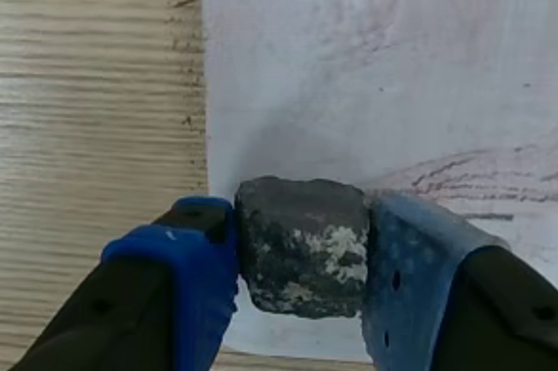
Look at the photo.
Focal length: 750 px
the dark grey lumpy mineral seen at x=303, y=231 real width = 2.2 cm
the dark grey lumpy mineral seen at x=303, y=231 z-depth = 12.5 cm
